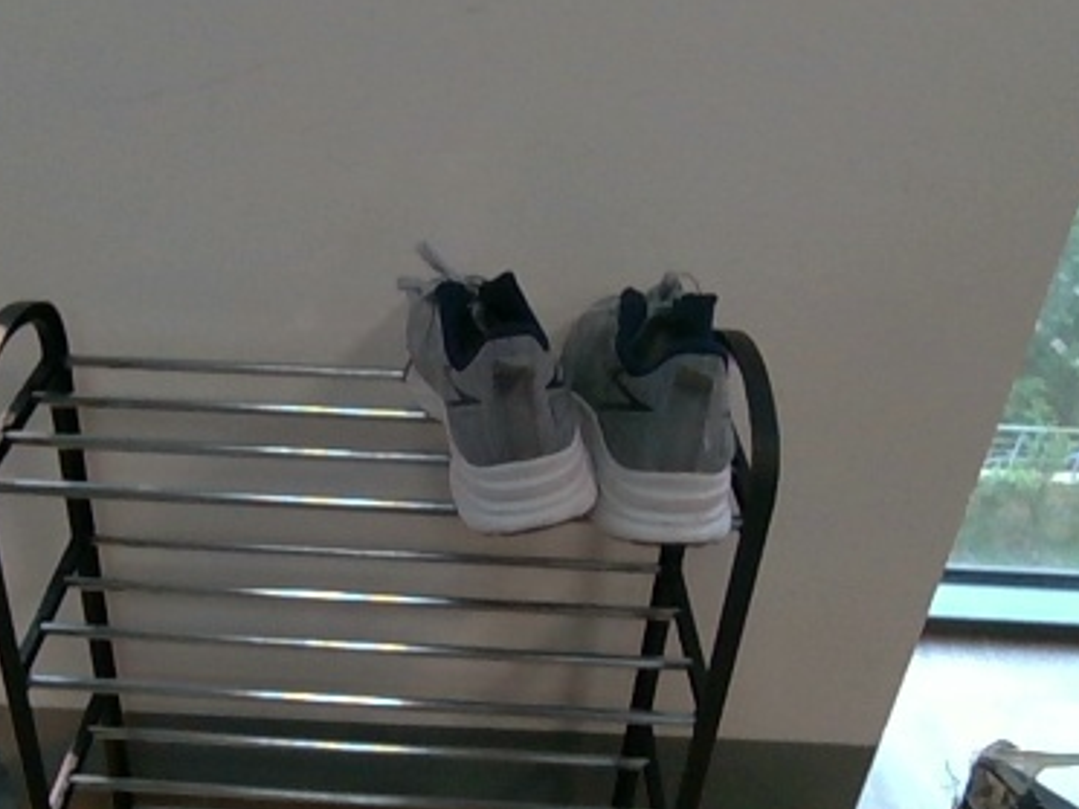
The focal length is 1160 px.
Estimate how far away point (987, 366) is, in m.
0.799
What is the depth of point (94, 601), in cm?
94.7
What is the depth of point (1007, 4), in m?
0.666
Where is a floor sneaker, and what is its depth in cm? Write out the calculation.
Location: (648, 366)
Endpoints: (632, 292), (679, 540)
Size in the image = sqrt((679 - 632)**2 + (540 - 292)**2) = 252 px
Actual size ~ 14.6 cm
Distance from the camera = focal length * actual size / size in the image = 1160 * 14.6 / 252 = 67.2 cm
